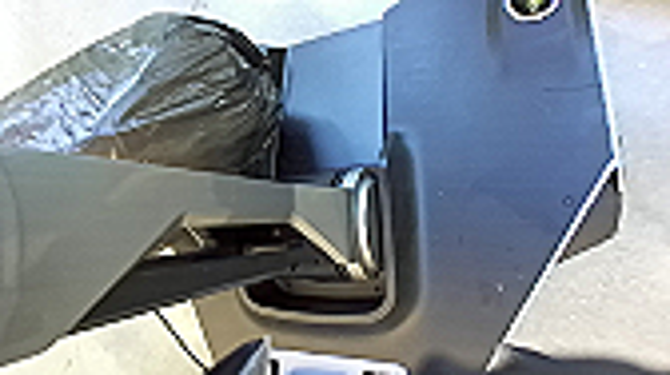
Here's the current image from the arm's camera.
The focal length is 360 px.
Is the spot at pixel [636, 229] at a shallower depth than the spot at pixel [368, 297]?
no

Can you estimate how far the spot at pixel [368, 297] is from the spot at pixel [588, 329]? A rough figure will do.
approximately 43 centimeters

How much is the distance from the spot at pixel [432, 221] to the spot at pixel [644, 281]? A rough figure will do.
approximately 43 centimeters

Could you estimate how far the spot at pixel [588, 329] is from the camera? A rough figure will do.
approximately 59 centimeters

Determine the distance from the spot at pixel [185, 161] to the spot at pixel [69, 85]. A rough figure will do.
approximately 13 centimeters

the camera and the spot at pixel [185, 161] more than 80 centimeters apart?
no

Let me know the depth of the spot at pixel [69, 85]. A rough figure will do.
approximately 35 centimeters

